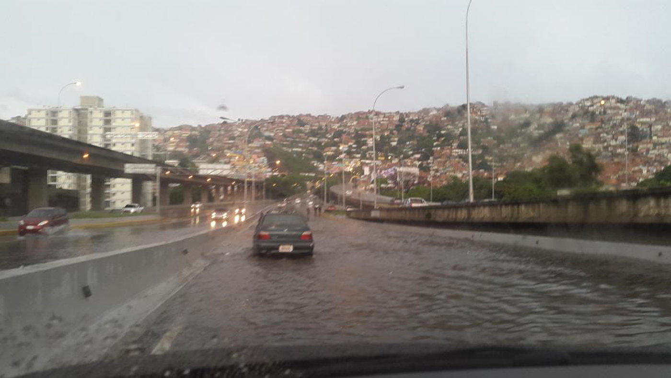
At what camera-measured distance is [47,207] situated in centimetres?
3269

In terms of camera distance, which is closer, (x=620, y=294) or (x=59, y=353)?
(x=59, y=353)

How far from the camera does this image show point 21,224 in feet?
98.9

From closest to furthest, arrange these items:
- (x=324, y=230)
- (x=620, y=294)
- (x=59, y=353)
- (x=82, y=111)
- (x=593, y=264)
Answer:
(x=59, y=353), (x=620, y=294), (x=593, y=264), (x=324, y=230), (x=82, y=111)

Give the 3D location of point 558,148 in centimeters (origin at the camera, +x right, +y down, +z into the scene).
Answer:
(753, -135, 1956)

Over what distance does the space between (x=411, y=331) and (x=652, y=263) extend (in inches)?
389

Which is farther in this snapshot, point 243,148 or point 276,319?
point 243,148

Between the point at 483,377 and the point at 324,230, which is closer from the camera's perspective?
the point at 483,377

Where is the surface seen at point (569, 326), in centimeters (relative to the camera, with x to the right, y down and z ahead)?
(307, 181, 762)

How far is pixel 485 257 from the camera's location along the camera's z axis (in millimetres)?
18344

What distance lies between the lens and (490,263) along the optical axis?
16531 mm

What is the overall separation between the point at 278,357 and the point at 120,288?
585cm

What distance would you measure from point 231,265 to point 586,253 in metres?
10.6

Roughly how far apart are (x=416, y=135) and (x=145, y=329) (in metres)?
64.0

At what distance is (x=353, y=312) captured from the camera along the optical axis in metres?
8.89

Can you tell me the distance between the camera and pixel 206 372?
3719mm

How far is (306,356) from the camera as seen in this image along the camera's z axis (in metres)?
4.05

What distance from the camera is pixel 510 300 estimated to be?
996cm

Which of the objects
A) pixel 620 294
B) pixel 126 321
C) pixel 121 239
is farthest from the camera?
pixel 121 239

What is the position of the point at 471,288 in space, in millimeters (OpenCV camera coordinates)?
(2719, 1981, 11602)

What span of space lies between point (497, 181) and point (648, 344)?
80.5ft

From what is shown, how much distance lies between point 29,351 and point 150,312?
322 centimetres

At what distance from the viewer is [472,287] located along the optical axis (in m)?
11.7
